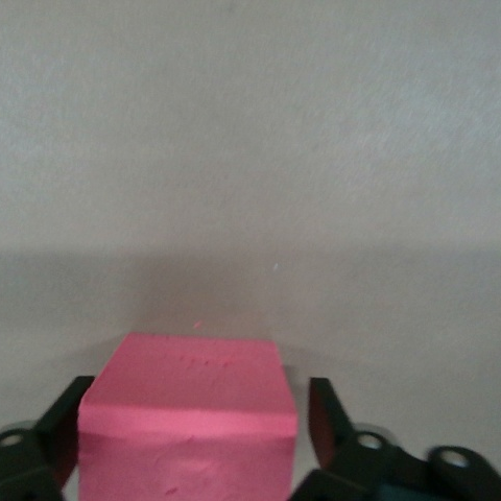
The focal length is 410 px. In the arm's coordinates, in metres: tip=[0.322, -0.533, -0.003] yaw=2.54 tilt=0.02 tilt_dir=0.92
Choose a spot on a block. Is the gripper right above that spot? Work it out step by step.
Block: at (188, 416)
Where the gripper would land: (202, 407)
Error right in the image ≈ 0.001 m
Error up in the image ≈ 0.024 m, after correcting for the viewing angle (in raw pixels, the point is below the landing spot)
Image right, in the arm's axes = (cos(yaw), sin(yaw)) = (cos(2.54), sin(2.54)) = (-0.824, 0.566)
Image up, in the arm's axes = (-sin(yaw), cos(yaw)) = (-0.566, -0.824)
Move = error right · image right + error up · image up = 0.001 · (-0.824, 0.566) + 0.024 · (-0.566, -0.824) = (-0.014, -0.019) m
Target = tip + move = (0.322, -0.533) + (-0.014, -0.019) = (0.308, -0.552) m
Distance to move = √((-0.014)² + (-0.019)²) = 0.024 m
Lined up (within 0.02 m)? 0.024 ≥ 0.02, so no
